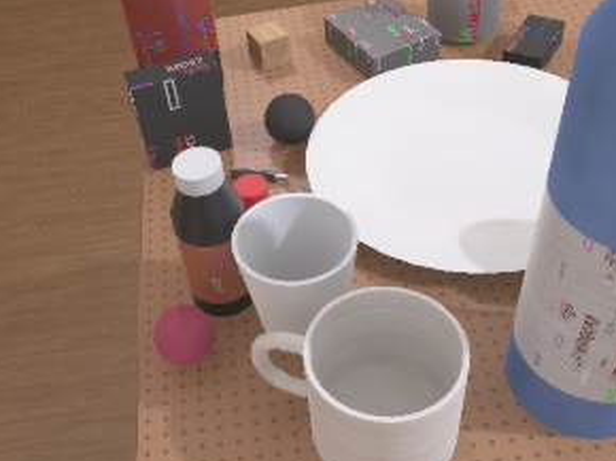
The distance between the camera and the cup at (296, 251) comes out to 50.3 cm.
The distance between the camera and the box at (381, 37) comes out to 69.7 cm.
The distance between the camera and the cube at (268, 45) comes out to 70.5 cm.
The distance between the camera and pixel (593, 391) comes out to 40.9 cm.
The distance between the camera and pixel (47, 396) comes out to 149.6 cm.
